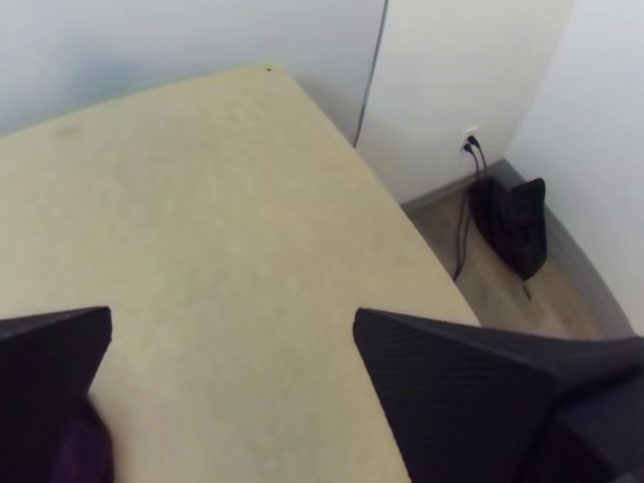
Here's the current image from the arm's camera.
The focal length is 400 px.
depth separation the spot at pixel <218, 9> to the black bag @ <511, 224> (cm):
91
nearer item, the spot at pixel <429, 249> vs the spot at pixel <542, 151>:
spot at pixel <429, 249>
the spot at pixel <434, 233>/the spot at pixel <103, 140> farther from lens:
spot at pixel <434, 233>
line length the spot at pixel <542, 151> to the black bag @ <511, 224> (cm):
34
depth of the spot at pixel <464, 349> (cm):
7
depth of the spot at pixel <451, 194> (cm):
157
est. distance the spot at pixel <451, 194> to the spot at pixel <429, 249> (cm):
127
